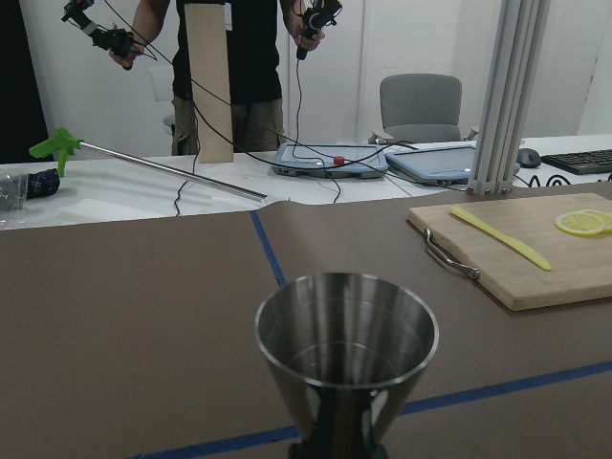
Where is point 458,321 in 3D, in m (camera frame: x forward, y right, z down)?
(0.429, 0.146, 0.086)

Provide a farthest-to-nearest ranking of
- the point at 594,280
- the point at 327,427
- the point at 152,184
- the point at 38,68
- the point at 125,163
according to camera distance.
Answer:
the point at 38,68
the point at 125,163
the point at 152,184
the point at 594,280
the point at 327,427

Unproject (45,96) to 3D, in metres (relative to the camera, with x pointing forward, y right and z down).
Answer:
(2.179, -1.283, -0.669)

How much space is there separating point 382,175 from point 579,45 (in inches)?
72.64

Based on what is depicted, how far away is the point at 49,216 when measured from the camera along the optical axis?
0.88 metres

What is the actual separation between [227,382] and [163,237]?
27.9cm

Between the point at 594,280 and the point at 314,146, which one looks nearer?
the point at 594,280

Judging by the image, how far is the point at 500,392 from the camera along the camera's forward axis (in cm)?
34.8

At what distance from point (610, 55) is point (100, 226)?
2465 mm

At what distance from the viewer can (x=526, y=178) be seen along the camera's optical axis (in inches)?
45.86

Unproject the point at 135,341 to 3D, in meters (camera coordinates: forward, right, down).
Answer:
(0.393, -0.151, 0.097)

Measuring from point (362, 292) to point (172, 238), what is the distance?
0.42 metres

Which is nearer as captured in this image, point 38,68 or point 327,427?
point 327,427

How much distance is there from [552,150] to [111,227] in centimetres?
136.4

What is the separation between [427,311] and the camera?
190 mm

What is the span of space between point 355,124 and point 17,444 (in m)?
2.57

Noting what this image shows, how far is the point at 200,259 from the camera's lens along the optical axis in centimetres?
52.6

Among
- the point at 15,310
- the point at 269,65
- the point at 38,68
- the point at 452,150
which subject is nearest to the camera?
the point at 15,310

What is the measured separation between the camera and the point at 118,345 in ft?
1.27

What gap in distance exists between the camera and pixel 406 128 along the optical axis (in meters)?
2.25

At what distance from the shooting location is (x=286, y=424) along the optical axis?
31.7cm

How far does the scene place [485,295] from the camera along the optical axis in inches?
18.52

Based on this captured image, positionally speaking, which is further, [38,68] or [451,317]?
[38,68]
